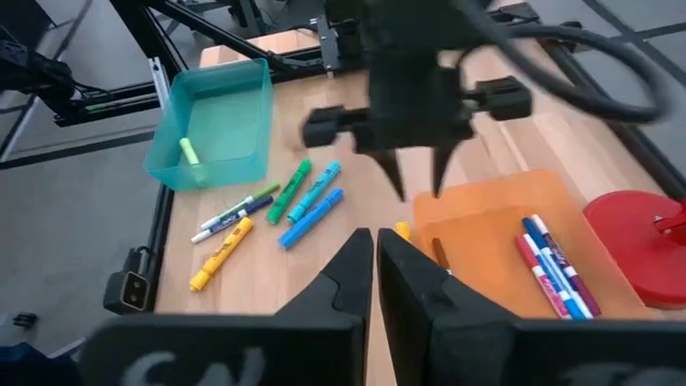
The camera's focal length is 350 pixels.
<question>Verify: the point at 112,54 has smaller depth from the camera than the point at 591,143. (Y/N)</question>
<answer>N</answer>
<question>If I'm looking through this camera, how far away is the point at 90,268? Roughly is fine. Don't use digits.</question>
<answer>One hundred fifty-four centimetres</answer>
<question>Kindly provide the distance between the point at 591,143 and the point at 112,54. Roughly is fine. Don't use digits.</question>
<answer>Three hundred twelve centimetres</answer>
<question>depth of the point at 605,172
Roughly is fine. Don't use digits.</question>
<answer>Fifty centimetres</answer>
